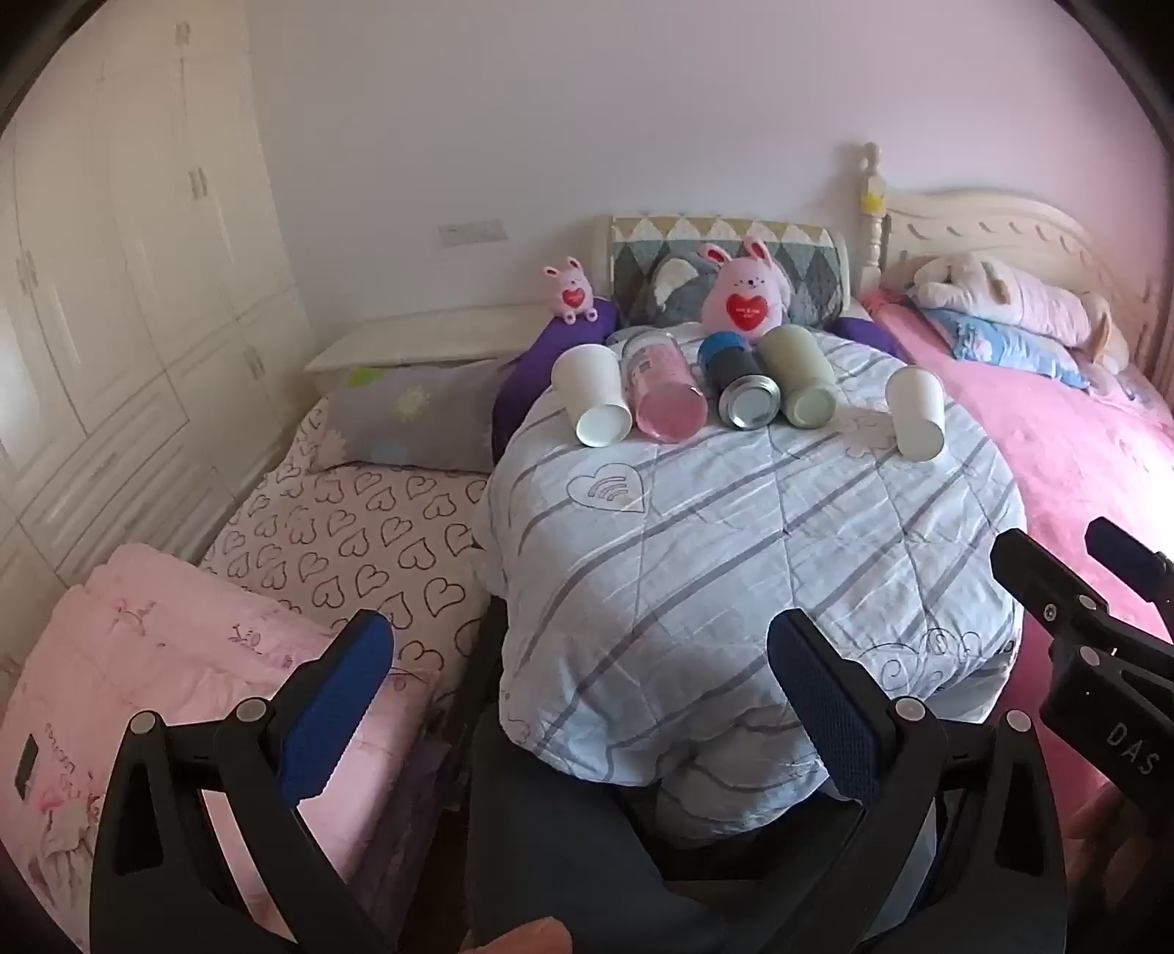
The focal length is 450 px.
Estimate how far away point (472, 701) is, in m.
0.74
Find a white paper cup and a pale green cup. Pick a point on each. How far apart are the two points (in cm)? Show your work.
White paper cup: at (591, 404), depth ~ 38.7 cm
Pale green cup: at (800, 379), depth ~ 38.6 cm
Offset across the image ~ 20.3 cm
Depth offset = 38.7 - 38.6 = 0.1 cm
Straight-line distance = sqrt(offset across the image**2 + depth offset**2) = sqrt(20.3**2 + 0.1**2) = 20.3 cm
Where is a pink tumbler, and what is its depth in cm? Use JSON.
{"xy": [665, 390], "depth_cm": 38.4}
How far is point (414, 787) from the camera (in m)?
0.55
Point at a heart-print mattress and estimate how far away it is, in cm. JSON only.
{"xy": [353, 536], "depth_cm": 96.7}
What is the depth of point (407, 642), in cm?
74.2
